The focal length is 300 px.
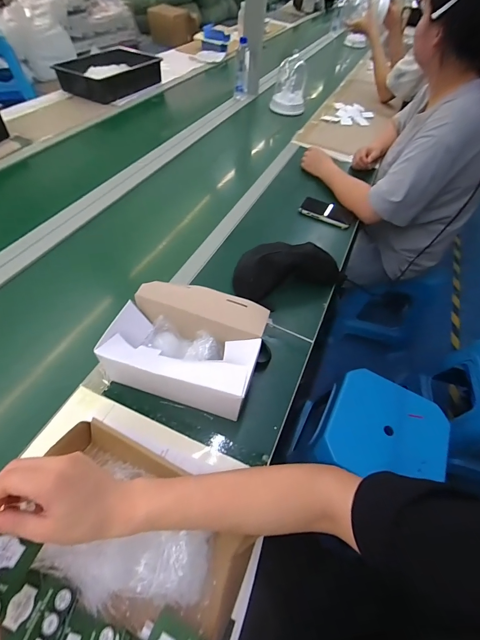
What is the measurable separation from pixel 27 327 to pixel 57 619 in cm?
114.4

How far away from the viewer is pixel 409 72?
123.6cm

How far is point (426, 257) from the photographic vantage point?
3.203 feet

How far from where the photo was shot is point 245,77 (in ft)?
4.118

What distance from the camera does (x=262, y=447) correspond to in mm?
485

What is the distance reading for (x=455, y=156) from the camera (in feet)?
2.376

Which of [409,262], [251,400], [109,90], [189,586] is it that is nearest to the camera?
[189,586]

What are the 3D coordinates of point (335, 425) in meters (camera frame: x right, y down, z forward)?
(0.243, 0.268, 0.769)

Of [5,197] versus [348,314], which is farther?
[348,314]

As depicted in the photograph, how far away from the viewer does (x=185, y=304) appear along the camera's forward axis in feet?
1.718

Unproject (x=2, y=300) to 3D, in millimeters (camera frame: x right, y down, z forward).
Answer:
(-868, -74, 1092)

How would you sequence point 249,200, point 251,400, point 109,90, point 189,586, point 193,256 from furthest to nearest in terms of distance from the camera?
point 109,90 → point 249,200 → point 193,256 → point 251,400 → point 189,586

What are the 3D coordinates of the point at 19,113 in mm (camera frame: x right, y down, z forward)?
(-862, -809, 1136)

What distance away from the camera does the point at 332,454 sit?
0.736 meters

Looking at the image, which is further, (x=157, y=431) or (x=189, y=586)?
(x=157, y=431)

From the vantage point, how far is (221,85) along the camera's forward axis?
70.14 inches

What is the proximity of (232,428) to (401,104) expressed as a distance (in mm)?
1646

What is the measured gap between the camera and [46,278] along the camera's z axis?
4.229 feet

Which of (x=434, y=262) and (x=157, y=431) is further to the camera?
(x=434, y=262)

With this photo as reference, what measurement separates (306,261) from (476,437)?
0.920 m

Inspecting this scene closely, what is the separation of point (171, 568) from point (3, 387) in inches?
44.12

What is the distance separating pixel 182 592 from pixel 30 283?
121.9 cm

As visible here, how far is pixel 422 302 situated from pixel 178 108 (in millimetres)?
1889
